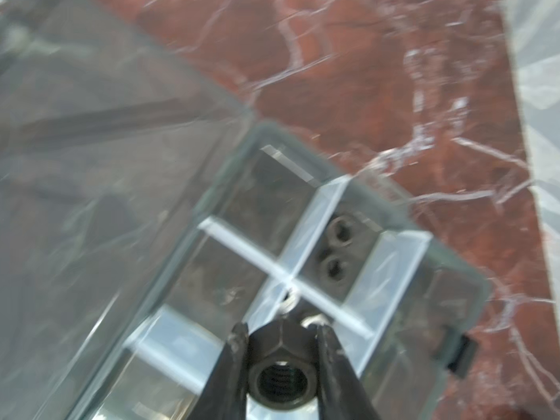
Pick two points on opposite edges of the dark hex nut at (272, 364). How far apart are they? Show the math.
Real size ≈ 1.9 cm
Endpoints: (248, 364), (317, 364)
Apparent size = 317 - 248 = 69 px
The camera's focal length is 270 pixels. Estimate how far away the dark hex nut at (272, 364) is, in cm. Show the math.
Depth = focal length * real size / apparent size = 270 * 1.9 / 69 = 7.4 cm
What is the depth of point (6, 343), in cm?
19.2
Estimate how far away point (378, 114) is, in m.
0.244
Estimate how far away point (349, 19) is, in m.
0.247
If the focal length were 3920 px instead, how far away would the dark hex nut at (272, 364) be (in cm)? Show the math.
Depth = focal length * real size / apparent size = 3920 * 1.9 / 69 = 107.9 cm
